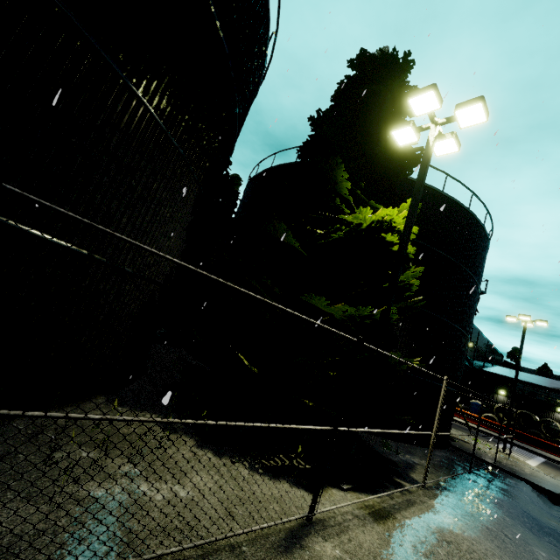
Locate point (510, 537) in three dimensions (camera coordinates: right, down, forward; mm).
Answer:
(5668, 6334, 6883)

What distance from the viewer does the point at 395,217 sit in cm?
805

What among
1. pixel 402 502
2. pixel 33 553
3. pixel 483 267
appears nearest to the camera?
pixel 33 553

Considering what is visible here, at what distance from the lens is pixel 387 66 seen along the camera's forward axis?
37.5ft

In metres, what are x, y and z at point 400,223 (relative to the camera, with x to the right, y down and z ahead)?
(3.77, -1.77, 8.77)

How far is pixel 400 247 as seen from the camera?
7453 mm

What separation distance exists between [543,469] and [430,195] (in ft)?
70.6

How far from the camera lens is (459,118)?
303 inches

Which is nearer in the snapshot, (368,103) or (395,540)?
(395,540)

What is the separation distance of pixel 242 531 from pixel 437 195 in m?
15.6

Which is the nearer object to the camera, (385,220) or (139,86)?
(139,86)

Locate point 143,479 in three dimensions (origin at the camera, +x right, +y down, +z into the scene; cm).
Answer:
(-209, 304, 427)

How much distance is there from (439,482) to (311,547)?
7.11 m

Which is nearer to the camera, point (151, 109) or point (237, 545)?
point (237, 545)

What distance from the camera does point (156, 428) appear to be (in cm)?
600

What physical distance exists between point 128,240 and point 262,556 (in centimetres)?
421

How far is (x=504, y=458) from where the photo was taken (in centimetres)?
1670

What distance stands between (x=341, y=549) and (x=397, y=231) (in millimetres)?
7524

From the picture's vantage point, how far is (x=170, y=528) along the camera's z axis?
3529 mm

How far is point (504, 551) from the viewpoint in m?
6.17

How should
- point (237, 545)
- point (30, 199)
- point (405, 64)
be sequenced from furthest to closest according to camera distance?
point (405, 64), point (237, 545), point (30, 199)

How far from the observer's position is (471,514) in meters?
7.25

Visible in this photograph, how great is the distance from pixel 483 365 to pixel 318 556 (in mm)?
65957
